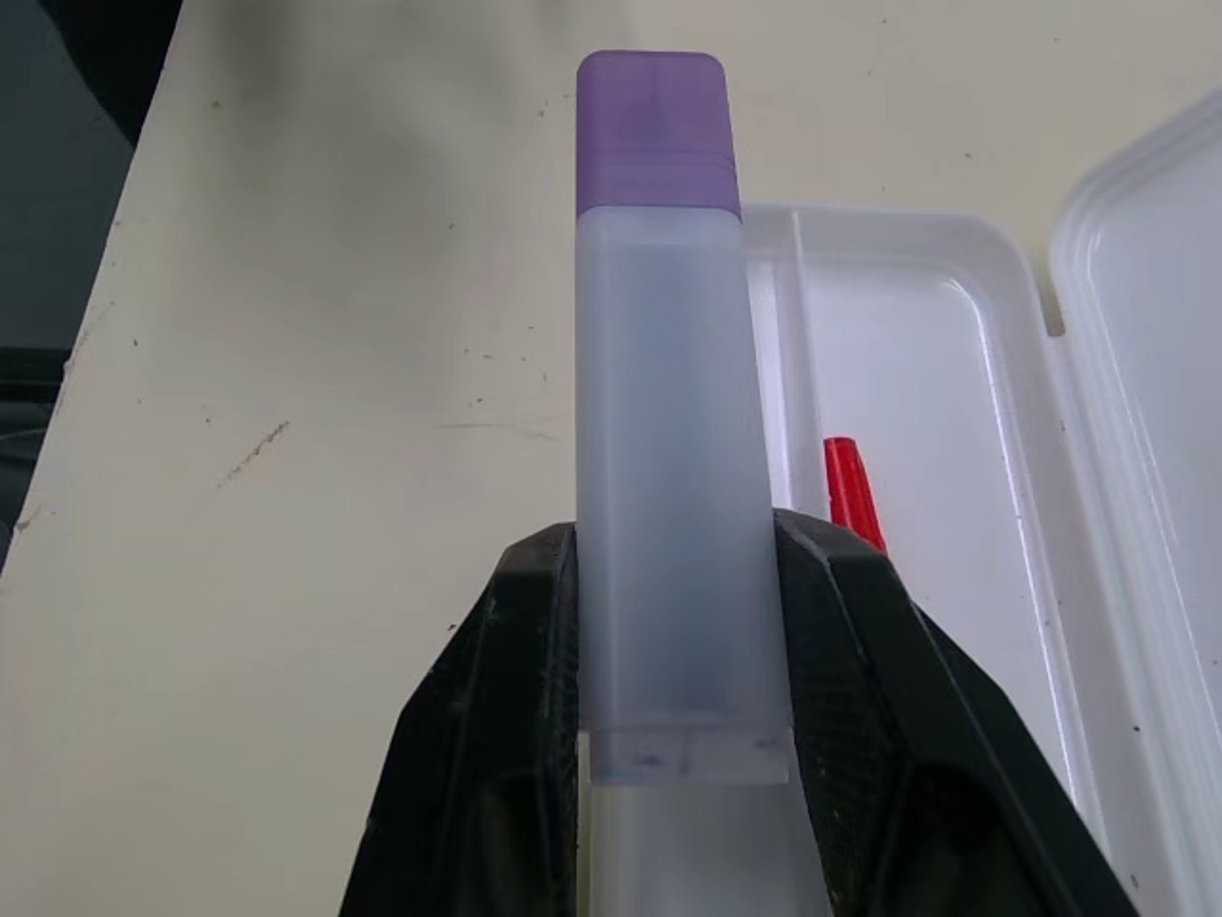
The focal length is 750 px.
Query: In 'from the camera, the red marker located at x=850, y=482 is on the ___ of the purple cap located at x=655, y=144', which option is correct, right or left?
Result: Right.
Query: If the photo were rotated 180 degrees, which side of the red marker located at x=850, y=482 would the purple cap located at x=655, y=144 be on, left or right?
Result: Right.
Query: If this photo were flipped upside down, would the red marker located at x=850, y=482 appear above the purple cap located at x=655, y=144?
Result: Yes.
